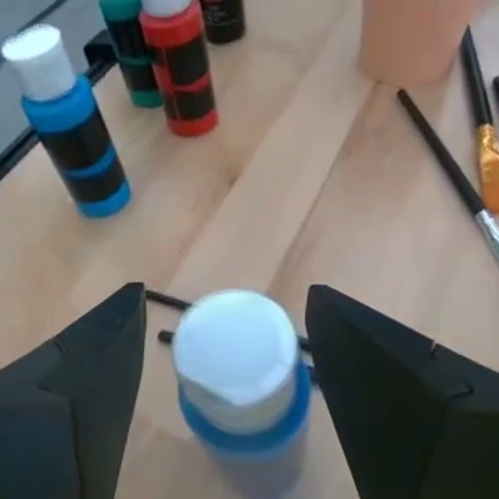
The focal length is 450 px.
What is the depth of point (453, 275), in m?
0.200
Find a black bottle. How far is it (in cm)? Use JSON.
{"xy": [232, 28], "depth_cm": 33.8}
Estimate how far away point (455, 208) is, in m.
0.220
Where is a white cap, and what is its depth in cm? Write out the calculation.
Location: (35, 54)
Endpoints: (24, 29), (58, 96)
Size in the image = sqrt((58 - 24)**2 + (96 - 29)**2) = 75 px
Actual size ~ 3.2 cm
Distance from the camera = focal length * actual size / size in the image = 450 * 3.2 / 75 = 19.2 cm
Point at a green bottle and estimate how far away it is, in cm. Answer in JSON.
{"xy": [133, 54], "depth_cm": 28.1}
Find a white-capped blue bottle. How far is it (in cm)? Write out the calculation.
Location: (60, 104)
Endpoints: (23, 30), (114, 213)
Size in the image = sqrt((114 - 23)**2 + (213 - 30)**2) = 204 px
Actual size ~ 10.2 cm
Distance from the camera = focal length * actual size / size in the image = 450 * 10.2 / 204 = 22.5 cm
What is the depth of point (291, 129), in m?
0.277
